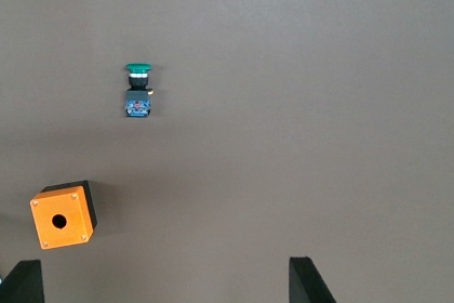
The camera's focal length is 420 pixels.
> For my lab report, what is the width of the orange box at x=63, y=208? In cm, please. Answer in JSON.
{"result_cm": 8.5}
